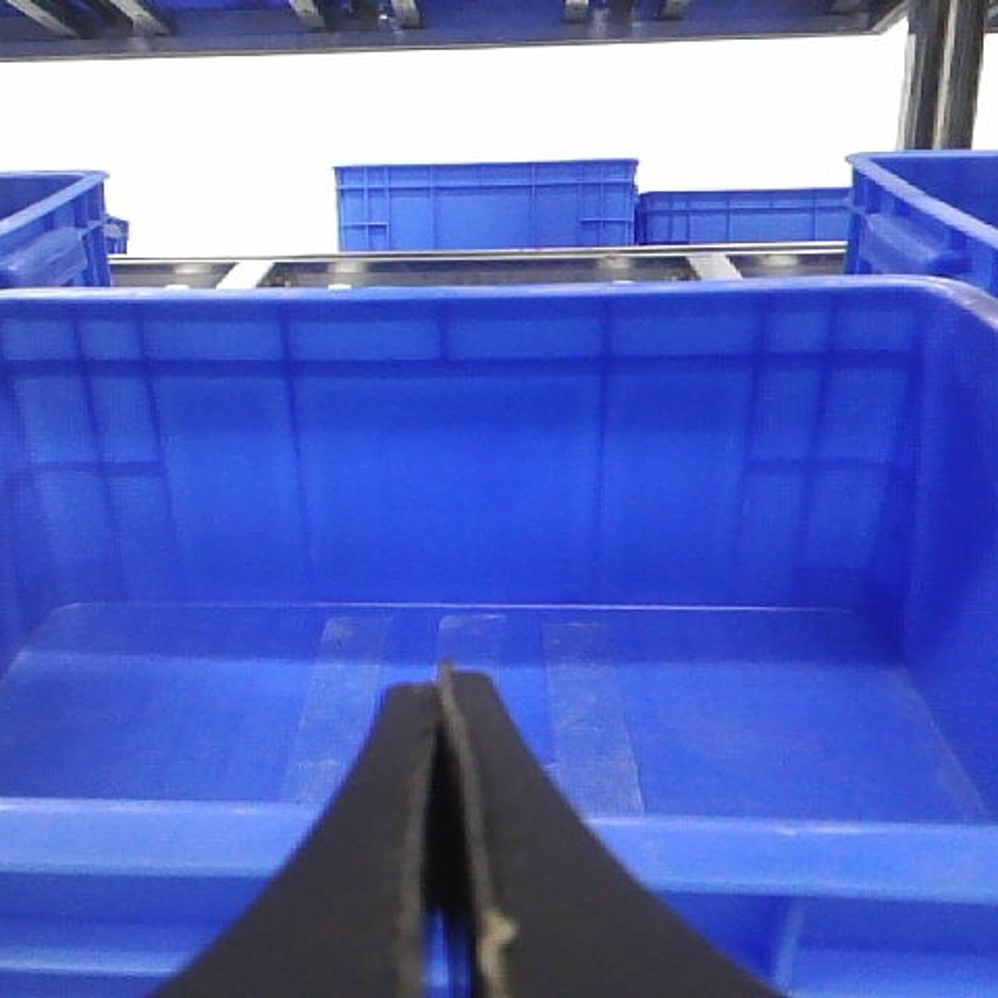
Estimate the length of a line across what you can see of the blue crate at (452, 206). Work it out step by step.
Physical span ≈ 42.1 cm
Edges: (340, 209), (633, 202)
Span in the image = √((633 - 340)² + (209 - 202)²) = 293 px
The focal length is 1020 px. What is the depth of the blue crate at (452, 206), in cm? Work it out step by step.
Distance = focal length · physical span / span in the image = 1020 · 42.1 / 293 = 146.6 cm
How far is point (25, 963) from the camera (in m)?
0.186
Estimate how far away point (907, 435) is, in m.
0.440
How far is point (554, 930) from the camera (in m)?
0.068
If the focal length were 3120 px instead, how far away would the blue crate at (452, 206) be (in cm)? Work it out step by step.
Distance = focal length · physical span / span in the image = 3120 · 42.1 / 293 = 448.3 cm
